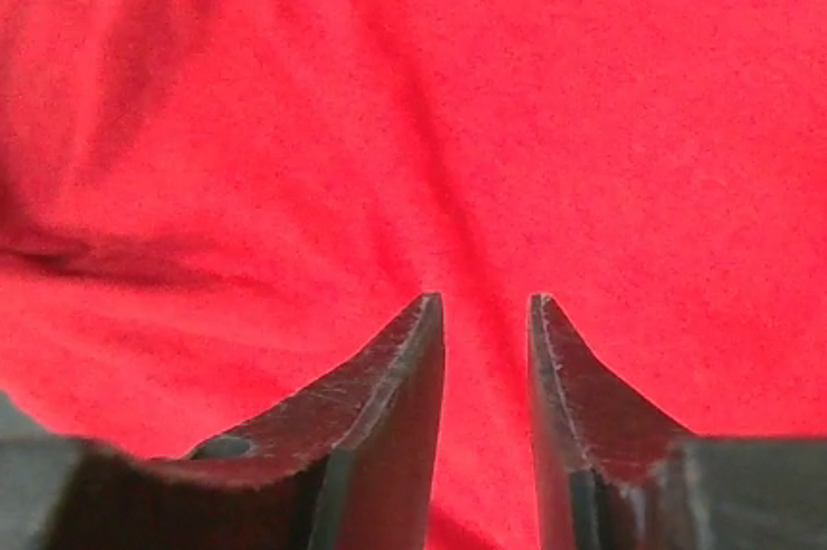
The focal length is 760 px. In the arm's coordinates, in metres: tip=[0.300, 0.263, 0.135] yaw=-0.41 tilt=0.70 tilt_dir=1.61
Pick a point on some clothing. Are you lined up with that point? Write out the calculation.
Clothing: pixel (722, 56)
Going straight down, the gripper lands at: (615, 195)
Error right in the image ≈ 0.032 m
Error up in the image ≈ 0.045 m
Image right, in the arm's axes = (cos(yaw), sin(yaw)) = (cos(-0.41), sin(-0.41)) = (0.917, -0.399)
Image up, in the arm's axes = (-sin(yaw), cos(yaw)) = (0.399, 0.917)
Move = error right × image right + error up × image up = 0.032 × (0.917, -0.399) + 0.045 × (0.399, 0.917) = (0.047, 0.028) m
Goal = tip + move = (0.300, 0.263) + (0.047, 0.028) = (0.347, 0.291) m
Length of the move = √(0.047² + 0.028²) = 0.055 m
Lined up (within 0.02 m)? 0.055 ≥ 0.02, so no
